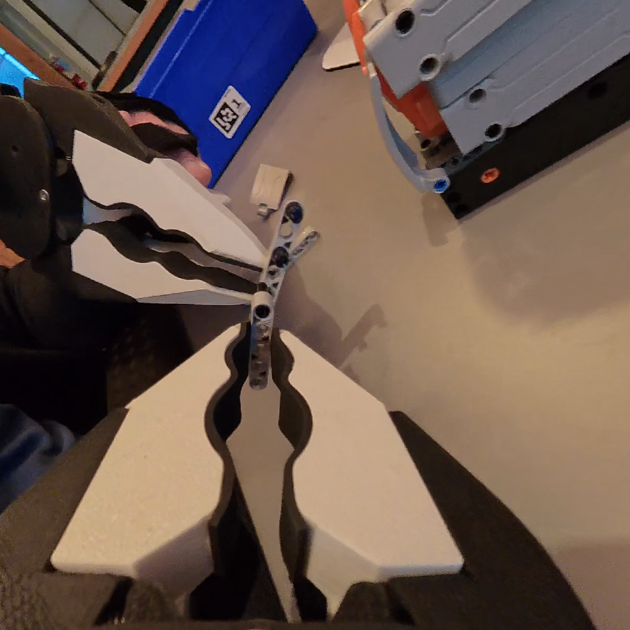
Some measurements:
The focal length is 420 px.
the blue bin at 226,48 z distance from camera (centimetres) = 44.6
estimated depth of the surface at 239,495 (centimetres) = 20.9
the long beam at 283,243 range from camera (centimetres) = 13.8
